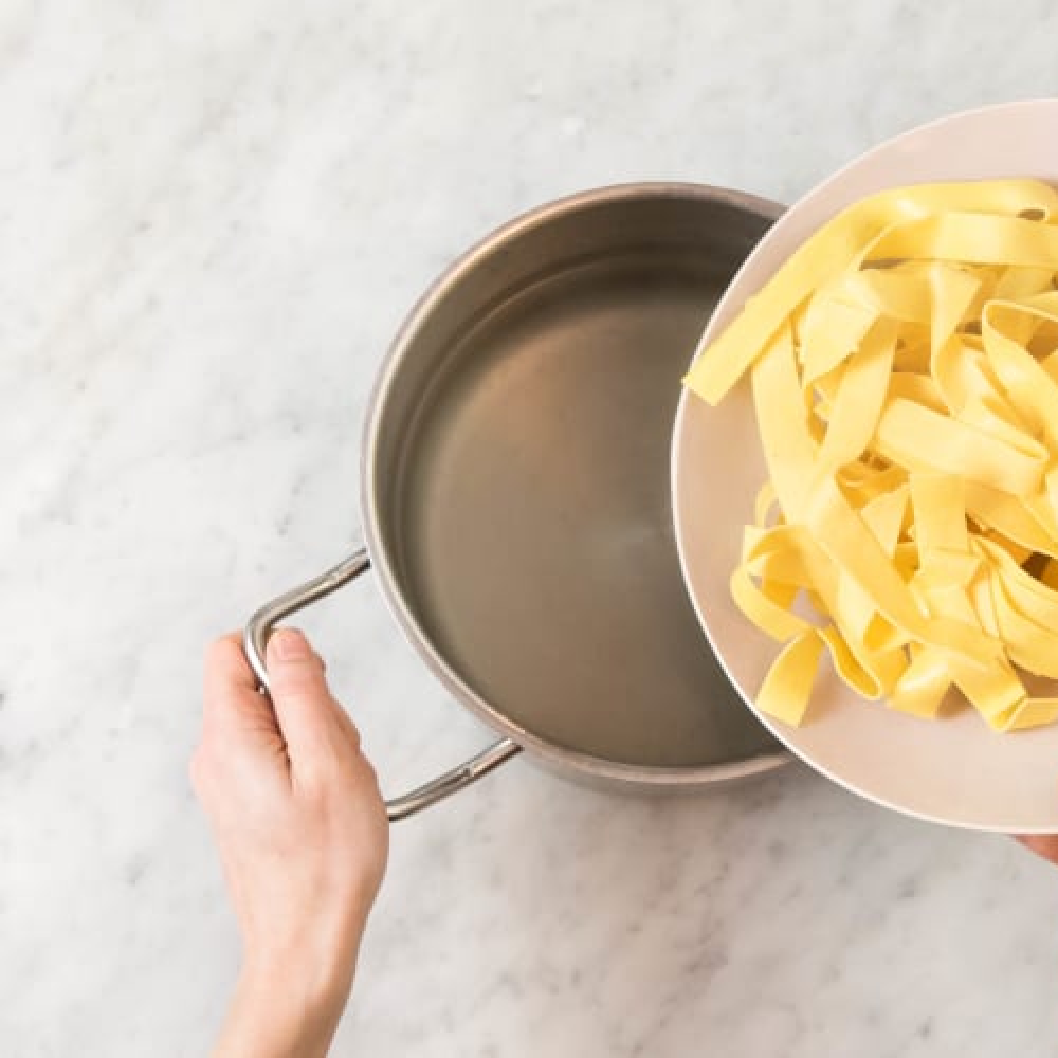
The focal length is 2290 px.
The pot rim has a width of 0.21 m.
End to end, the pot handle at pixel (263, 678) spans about 0.10 m.
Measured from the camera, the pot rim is 0.87 m away.
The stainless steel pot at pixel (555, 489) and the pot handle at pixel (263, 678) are 0.19 m apart.
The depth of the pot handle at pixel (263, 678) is 0.86 m.
